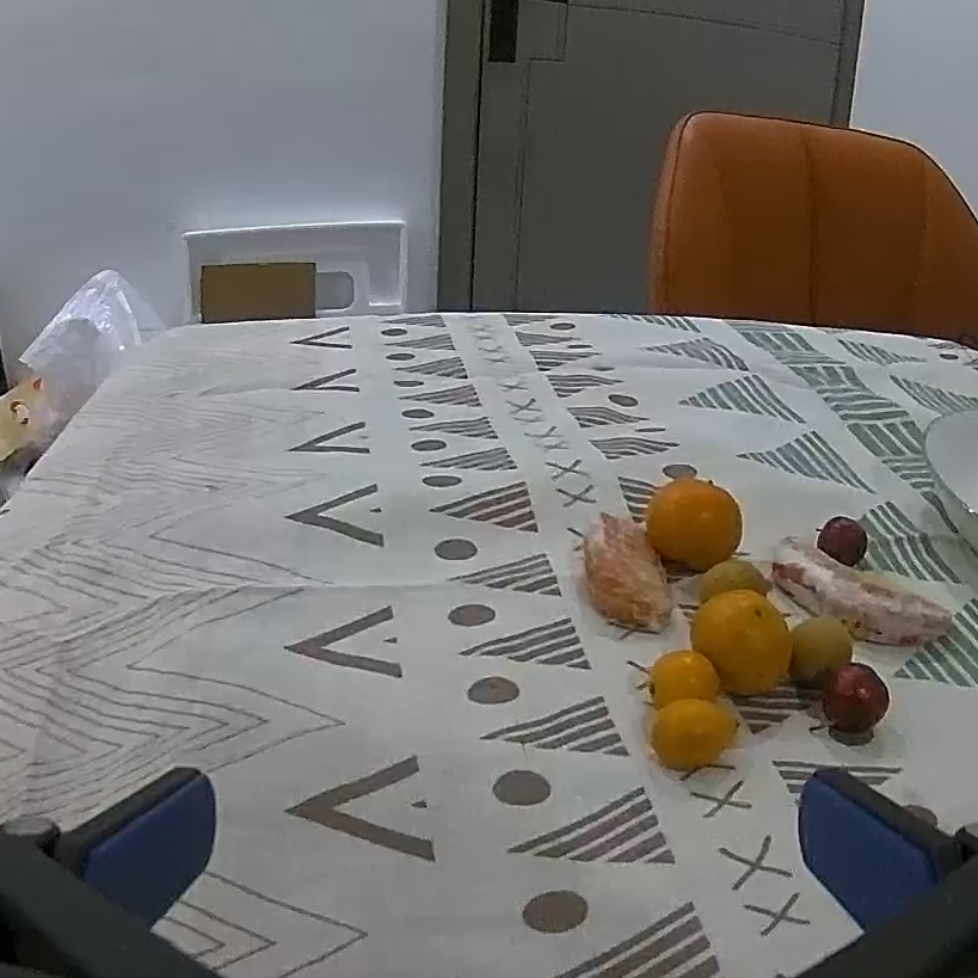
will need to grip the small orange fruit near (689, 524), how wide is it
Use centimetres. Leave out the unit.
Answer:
4
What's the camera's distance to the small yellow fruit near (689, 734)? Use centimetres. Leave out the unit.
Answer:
28
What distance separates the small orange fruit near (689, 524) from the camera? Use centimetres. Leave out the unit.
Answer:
37
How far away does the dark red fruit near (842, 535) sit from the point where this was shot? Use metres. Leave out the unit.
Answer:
0.39
